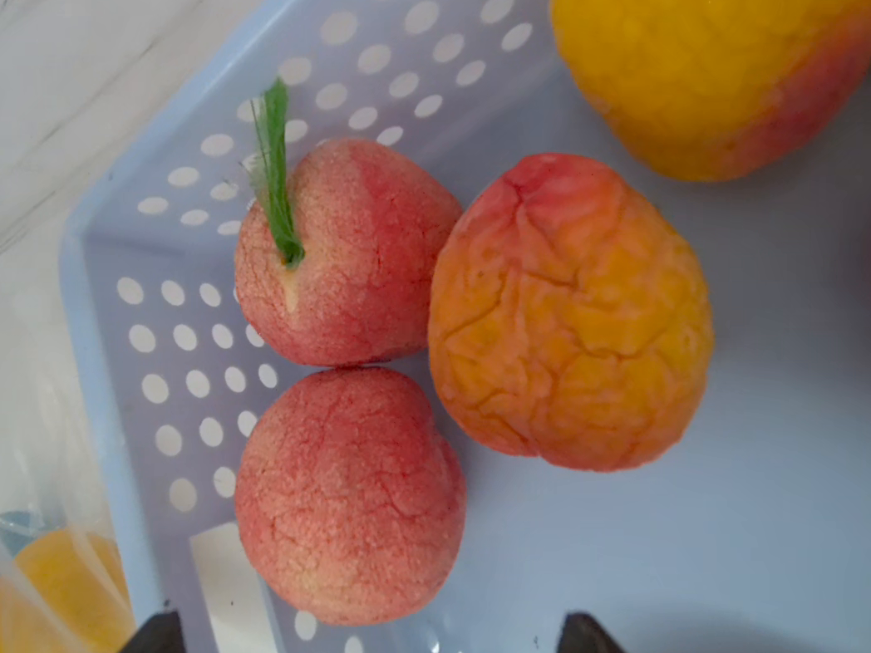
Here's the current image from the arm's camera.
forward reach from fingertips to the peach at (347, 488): 4cm
